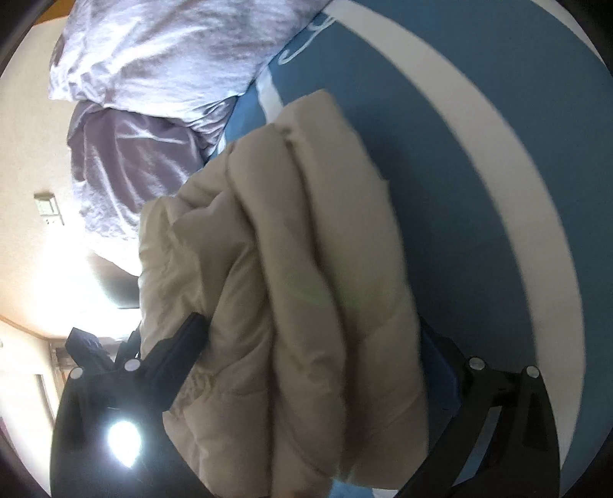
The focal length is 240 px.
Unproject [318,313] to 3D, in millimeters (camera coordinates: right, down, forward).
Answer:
(4, 21, 75)

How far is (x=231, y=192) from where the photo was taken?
0.095m

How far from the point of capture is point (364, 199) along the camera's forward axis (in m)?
0.085

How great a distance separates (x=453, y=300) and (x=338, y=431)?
0.074m

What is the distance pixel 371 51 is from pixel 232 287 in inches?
6.72

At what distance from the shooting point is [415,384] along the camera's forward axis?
0.240 feet

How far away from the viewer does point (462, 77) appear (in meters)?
0.076

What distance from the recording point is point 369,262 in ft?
0.264

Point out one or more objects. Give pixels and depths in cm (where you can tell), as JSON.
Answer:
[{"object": "switch plate", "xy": [46, 203]}, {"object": "jacket", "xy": [291, 276], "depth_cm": 7.7}]

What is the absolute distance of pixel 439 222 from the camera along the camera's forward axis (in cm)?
9.7

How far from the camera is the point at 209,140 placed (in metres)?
0.330

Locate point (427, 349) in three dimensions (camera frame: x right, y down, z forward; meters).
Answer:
(0.049, 0.041, 0.081)

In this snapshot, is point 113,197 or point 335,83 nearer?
point 335,83

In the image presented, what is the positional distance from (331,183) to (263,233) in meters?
0.032

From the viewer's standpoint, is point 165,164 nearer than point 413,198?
No

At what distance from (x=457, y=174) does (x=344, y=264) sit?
0.069 meters

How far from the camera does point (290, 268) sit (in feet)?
0.255

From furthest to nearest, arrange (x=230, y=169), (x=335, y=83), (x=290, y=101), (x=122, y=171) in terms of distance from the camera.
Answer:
(x=122, y=171), (x=290, y=101), (x=335, y=83), (x=230, y=169)
